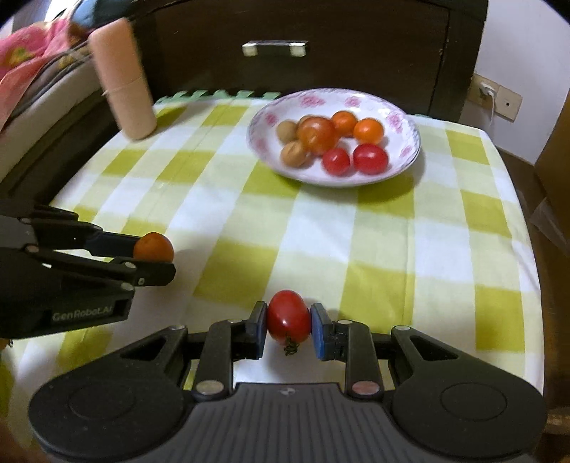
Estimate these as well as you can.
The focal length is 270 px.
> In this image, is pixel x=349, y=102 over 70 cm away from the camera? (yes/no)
no
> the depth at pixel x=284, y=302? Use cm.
approx. 13.7 cm
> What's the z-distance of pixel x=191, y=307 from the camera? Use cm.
approx. 19.5 cm
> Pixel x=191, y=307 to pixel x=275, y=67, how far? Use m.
approx. 0.349 m
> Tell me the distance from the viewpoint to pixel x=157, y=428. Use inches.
approx. 1.6 in
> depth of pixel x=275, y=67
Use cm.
approx. 33.2 cm
